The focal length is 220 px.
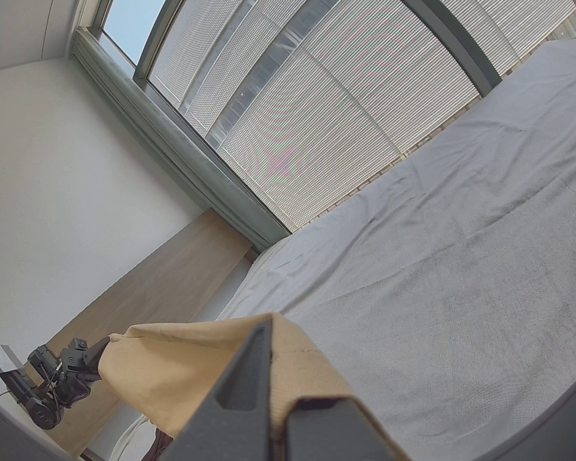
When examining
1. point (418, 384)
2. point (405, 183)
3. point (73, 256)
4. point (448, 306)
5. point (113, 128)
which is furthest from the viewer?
point (113, 128)

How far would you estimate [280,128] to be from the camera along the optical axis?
3.941ft

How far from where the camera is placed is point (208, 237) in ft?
4.448

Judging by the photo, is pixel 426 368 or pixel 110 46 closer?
pixel 426 368

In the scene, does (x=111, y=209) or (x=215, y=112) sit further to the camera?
(x=215, y=112)

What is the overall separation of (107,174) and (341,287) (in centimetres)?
146.6

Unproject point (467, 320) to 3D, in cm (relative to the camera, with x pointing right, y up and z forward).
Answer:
(24.8, -13.0, 25.4)

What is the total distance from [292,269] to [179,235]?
74.2cm

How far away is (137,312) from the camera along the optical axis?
2.912 ft

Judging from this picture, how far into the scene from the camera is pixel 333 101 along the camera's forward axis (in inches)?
40.39

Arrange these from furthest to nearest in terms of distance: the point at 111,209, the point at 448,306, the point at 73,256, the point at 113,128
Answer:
1. the point at 113,128
2. the point at 111,209
3. the point at 73,256
4. the point at 448,306

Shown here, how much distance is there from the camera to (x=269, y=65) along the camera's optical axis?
3.345ft

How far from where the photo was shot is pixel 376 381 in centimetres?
29.4

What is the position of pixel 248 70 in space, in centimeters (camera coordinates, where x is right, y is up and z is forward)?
(-21.7, 90.6, 106.8)

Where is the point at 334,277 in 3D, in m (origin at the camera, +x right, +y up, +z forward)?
(0.131, -0.135, 0.630)

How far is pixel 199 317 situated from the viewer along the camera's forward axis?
3.623 ft

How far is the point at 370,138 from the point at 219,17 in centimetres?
114.3

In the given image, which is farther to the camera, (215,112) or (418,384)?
(215,112)

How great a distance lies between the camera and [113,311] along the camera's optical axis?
0.817m

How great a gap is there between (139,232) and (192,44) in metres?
1.238

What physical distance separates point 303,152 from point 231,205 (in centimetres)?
55.0

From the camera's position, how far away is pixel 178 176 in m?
1.421

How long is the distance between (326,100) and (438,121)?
1.904 feet
